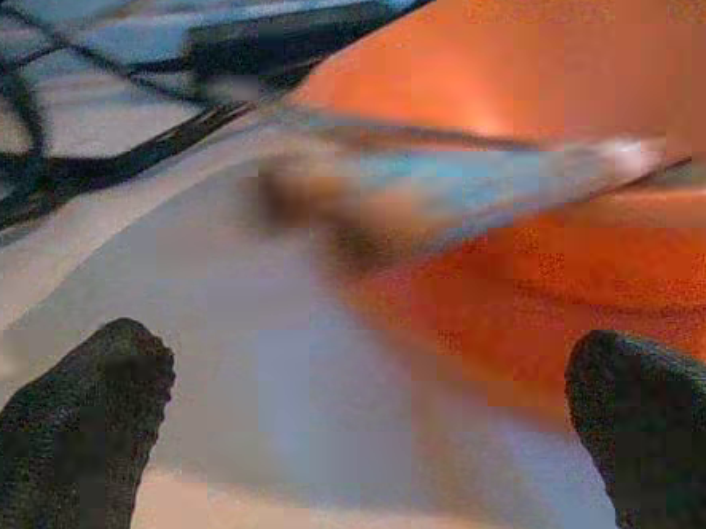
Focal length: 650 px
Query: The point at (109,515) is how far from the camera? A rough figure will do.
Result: roughly 8 centimetres
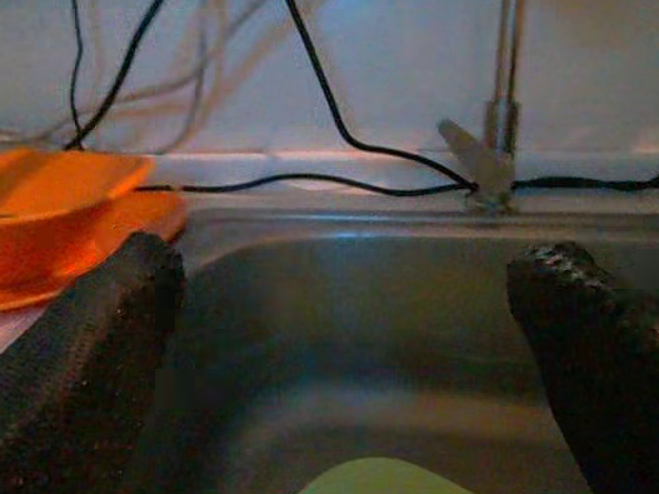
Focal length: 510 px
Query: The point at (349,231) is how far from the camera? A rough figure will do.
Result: roughly 40 centimetres
